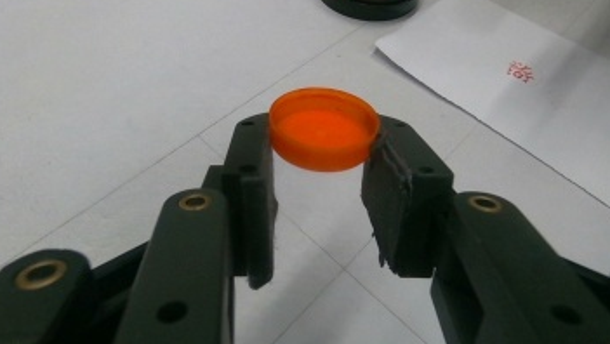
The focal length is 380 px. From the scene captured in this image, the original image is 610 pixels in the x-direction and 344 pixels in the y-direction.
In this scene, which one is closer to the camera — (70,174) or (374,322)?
(374,322)

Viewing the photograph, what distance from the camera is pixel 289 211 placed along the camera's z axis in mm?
160

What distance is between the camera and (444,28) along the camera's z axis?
239 mm

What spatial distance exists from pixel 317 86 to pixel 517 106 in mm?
107

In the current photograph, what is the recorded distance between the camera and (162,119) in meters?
0.18

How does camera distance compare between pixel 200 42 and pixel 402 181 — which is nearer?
pixel 402 181

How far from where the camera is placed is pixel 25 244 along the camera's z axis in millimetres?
142

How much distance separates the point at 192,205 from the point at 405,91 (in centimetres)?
16.1

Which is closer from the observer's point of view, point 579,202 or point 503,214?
point 503,214

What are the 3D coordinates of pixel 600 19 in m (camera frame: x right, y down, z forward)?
(0.197, -0.101, 0.259)

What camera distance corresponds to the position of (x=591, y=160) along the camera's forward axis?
0.19m

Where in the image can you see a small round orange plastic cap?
(324, 129)

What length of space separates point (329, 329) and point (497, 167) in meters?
0.11

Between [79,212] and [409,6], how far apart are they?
0.22 metres

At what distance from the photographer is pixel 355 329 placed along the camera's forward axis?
135 mm

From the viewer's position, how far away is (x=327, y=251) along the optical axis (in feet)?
0.50

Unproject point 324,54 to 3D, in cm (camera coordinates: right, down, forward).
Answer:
(1.1, -6.7, 21.8)

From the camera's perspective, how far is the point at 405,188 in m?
0.08
